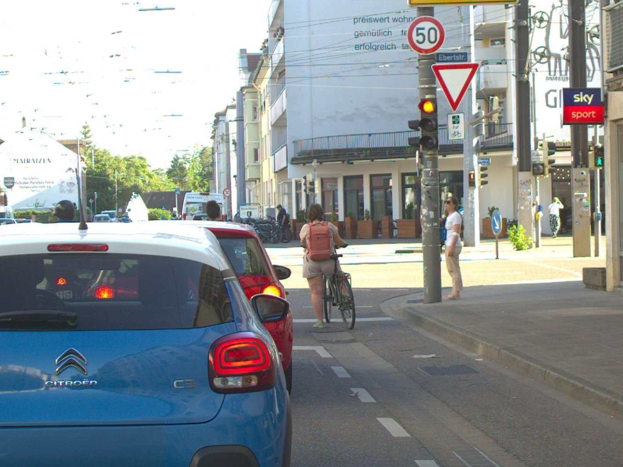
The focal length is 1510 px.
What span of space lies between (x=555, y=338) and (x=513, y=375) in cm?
221

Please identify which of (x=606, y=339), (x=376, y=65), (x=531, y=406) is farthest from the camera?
(x=376, y=65)

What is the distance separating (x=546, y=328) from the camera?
682 inches

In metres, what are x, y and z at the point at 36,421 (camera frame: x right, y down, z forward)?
(-1.01, 0.68, 5.52)

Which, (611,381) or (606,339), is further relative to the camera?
(606,339)

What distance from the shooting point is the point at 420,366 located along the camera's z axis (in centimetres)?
1535

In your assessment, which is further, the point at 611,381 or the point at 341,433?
the point at 611,381

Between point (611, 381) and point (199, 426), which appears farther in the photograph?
point (611, 381)

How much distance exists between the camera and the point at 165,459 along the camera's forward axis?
5555mm

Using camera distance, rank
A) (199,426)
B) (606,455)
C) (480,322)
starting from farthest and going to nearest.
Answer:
(480,322) → (606,455) → (199,426)

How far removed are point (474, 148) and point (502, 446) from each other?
181 feet

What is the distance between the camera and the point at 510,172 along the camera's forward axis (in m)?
67.5

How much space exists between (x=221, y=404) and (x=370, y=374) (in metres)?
9.19

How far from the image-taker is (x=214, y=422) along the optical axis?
5.59 metres

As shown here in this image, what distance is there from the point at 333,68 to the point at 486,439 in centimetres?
6417

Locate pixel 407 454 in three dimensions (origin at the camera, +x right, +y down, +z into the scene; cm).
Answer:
(61, 141, 968)

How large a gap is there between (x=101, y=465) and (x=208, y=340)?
62cm

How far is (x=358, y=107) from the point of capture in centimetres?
7395

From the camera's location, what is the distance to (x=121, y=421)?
5561mm

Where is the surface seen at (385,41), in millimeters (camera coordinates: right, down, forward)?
(3637, -9393, 74100)

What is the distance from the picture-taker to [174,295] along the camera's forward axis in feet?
19.3

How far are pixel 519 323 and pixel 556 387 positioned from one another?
17.1 ft

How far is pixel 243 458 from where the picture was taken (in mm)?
5552
